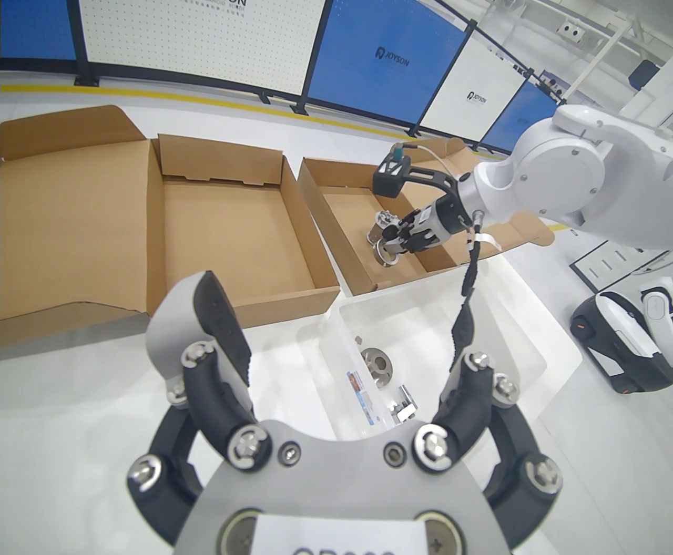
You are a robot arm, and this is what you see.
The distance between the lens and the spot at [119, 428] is 0.8 feet.
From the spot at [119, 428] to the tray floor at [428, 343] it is 1.4 feet.
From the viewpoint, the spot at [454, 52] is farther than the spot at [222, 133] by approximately 1.7 feet.
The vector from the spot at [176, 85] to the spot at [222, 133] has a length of 1.8 feet.
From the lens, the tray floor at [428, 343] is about 1.4 feet away.
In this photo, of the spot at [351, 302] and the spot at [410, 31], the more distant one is the spot at [410, 31].
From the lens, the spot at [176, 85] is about 4.6 feet away.
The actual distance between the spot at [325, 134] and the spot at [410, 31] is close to 2.9 feet.
